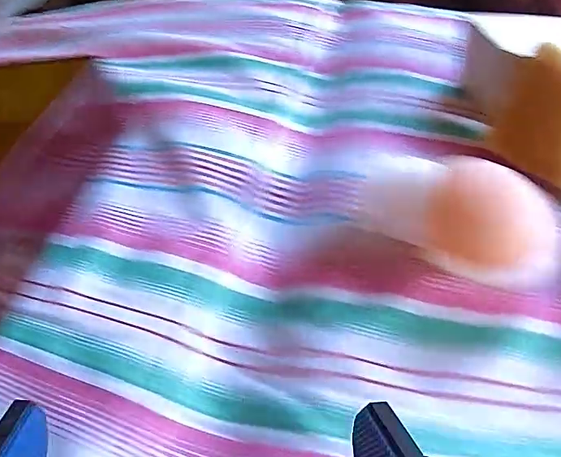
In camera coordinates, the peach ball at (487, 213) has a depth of 18.0 centimeters.
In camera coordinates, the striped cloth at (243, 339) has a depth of 19.1 centimeters.
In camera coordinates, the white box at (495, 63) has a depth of 25.7 centimeters.
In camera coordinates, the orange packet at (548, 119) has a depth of 21.8 centimeters.
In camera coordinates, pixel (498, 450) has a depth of 15.2 centimeters.
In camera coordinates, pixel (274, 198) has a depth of 24.3 centimeters.
